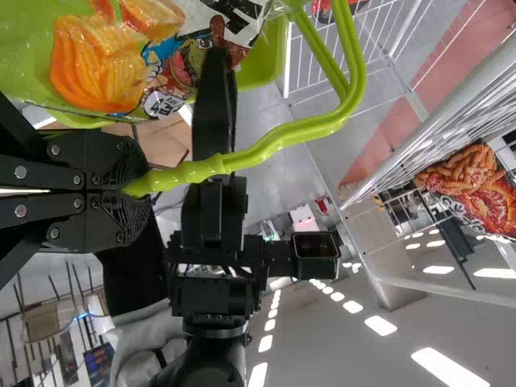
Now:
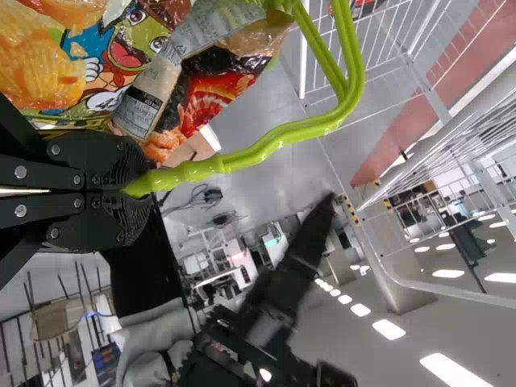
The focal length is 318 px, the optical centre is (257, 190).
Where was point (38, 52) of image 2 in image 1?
moved
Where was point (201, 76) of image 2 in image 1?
moved
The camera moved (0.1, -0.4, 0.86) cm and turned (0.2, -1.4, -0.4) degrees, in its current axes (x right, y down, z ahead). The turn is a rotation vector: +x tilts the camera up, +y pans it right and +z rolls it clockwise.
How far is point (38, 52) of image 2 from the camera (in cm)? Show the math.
In image 1: it moved, so can't triangulate
Depth by eye ~ 20.4 cm
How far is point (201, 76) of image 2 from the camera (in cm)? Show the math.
In image 1: it moved, so can't triangulate
Depth by eye ~ 37.6 cm
